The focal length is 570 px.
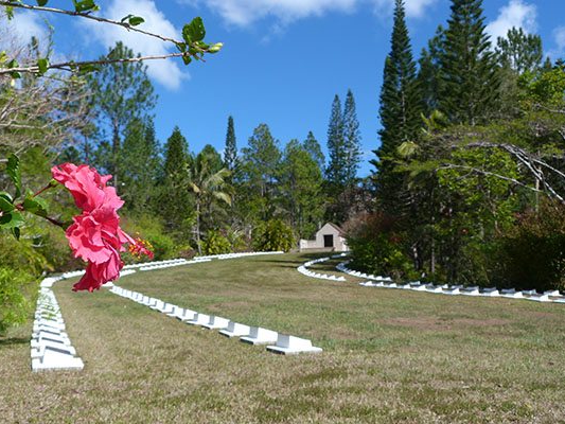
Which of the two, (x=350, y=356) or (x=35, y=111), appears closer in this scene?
(x=350, y=356)

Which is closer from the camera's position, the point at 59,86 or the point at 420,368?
the point at 420,368

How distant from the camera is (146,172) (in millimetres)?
32499

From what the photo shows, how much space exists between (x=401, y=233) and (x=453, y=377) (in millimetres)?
17309

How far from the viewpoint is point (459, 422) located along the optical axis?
305 cm

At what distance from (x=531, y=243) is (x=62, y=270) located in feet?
55.3

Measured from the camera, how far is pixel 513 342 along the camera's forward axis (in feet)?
19.3

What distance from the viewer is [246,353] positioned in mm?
5419

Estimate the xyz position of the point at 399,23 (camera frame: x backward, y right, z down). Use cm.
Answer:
(-2634, 536, -865)

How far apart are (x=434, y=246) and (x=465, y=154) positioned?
4.89m

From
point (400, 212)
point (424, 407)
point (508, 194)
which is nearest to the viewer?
point (424, 407)

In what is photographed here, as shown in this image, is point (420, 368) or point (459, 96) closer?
point (420, 368)

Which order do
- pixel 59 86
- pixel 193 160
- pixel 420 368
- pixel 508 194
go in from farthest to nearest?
1. pixel 193 160
2. pixel 508 194
3. pixel 59 86
4. pixel 420 368

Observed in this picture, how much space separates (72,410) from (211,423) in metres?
0.92

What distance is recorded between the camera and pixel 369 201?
31.2 m

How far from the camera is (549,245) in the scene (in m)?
12.2

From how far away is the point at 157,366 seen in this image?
490 cm

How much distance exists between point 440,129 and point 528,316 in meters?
13.1

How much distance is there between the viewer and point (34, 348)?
552 cm

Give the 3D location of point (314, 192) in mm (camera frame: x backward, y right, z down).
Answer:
(-51338, 2851, -1760)

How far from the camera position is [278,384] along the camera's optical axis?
411 cm

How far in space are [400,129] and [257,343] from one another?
67.5 feet

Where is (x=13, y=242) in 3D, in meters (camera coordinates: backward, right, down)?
(-6.89, -3.26, 0.37)
